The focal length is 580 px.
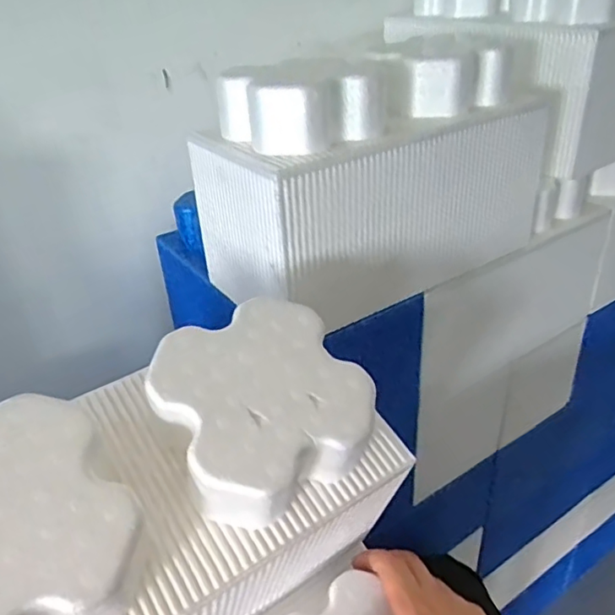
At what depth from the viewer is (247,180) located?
0.431 metres

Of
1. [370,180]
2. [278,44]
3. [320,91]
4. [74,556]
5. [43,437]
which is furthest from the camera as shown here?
[278,44]

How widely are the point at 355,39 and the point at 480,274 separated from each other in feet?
1.183

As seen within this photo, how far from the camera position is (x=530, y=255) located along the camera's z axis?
2.091ft

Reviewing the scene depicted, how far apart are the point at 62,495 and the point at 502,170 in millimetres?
443

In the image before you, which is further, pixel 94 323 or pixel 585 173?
pixel 94 323

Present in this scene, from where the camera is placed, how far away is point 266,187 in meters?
0.406

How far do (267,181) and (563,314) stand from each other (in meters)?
0.484

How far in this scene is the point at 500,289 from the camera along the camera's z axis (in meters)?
0.613

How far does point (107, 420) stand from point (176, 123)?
0.404 metres

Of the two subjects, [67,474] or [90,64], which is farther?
[90,64]

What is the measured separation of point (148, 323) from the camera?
2.449ft

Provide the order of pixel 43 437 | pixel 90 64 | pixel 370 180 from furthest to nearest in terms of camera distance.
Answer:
1. pixel 90 64
2. pixel 370 180
3. pixel 43 437

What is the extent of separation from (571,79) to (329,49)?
295mm

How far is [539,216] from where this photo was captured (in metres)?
0.608

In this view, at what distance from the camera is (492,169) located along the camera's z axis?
1.692ft

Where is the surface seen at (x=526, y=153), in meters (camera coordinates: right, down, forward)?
(0.206, -0.145, 0.539)

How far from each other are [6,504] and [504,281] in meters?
0.506

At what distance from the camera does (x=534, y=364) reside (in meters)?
0.724

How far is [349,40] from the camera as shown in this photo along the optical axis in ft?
2.383

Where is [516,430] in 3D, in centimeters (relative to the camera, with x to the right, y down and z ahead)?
(27.5, 16.2, 75.6)

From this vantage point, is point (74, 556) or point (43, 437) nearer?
point (74, 556)

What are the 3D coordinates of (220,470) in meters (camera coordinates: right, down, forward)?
(-0.045, 0.084, 0.299)
